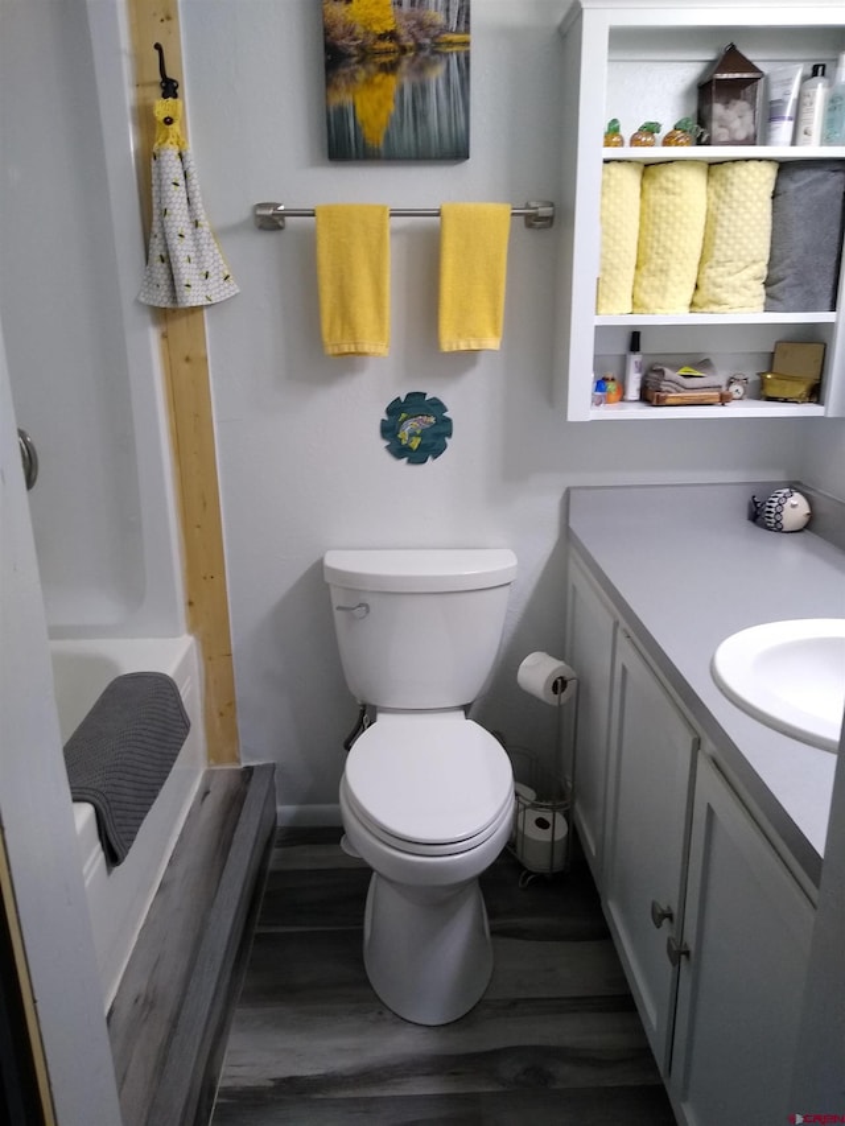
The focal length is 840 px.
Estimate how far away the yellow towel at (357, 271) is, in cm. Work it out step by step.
Endpoints: (353, 204), (353, 356)
Physical span ≈ 34.0 cm
Span in pixels = 356 − 204 = 152 px
Depth = focal length × physical span ÷ span in pixels = 840 × 34.0 ÷ 152 = 187.9 cm
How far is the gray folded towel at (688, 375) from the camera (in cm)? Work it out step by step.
Endpoints: (643, 379), (723, 378)
Physical span ≈ 18.3 cm
Span in pixels = √((723 − 643)² + (379 − 378)²) = 80 px
Depth = focal length × physical span ÷ span in pixels = 840 × 18.3 ÷ 80 = 192.2 cm
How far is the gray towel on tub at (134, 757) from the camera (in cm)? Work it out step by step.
Endpoints: (177, 686), (98, 837)
Physical span ≈ 33.4 cm
Span in pixels = √((177 − 98)² + (837 − 686)²) = 170 px
Depth = focal length × physical span ÷ span in pixels = 840 × 33.4 ÷ 170 = 165.0 cm
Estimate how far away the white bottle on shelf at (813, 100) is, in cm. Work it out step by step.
Endpoints: (817, 63), (806, 146)
Physical span ≈ 17.4 cm
Span in pixels = √((817 − 806)² + (146 − 63)²) = 84 px
Depth = focal length × physical span ÷ span in pixels = 840 × 17.4 ÷ 84 = 174.0 cm
